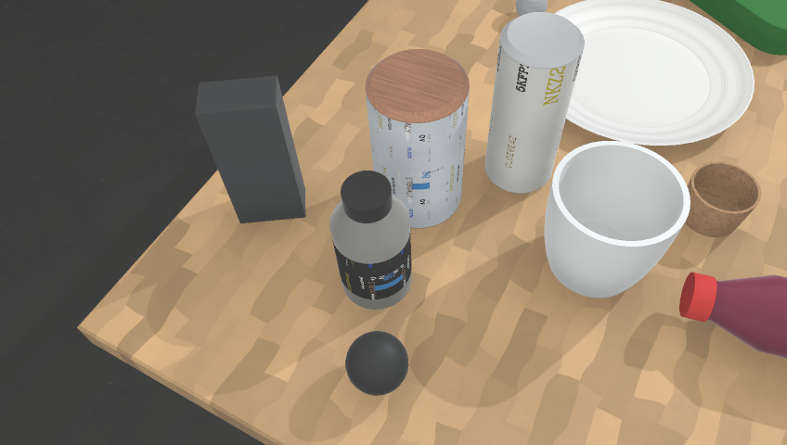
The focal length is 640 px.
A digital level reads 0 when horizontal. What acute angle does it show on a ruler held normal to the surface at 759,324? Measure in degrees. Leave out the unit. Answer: 33
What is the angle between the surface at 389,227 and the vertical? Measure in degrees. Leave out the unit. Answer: 31
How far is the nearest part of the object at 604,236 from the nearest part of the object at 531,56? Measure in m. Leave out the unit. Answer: 0.03
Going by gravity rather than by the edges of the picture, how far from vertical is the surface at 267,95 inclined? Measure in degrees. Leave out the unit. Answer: 90
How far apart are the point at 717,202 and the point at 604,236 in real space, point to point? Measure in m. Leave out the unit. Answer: 0.16
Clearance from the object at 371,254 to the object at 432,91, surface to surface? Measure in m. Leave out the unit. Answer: 0.02
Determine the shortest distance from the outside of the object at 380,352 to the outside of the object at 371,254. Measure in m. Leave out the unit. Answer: 0.03
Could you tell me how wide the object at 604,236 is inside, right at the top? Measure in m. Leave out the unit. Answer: 0.08
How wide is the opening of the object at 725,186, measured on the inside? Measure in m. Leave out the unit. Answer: 0.04
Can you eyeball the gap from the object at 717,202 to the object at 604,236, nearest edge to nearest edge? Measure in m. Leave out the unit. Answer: 0.04
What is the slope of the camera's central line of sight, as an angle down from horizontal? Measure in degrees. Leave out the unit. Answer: 55
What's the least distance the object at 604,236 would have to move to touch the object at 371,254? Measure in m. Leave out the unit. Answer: 0.09
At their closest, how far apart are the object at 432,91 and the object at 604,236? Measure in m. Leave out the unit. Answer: 0.06
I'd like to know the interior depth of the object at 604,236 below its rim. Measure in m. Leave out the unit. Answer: 0.08
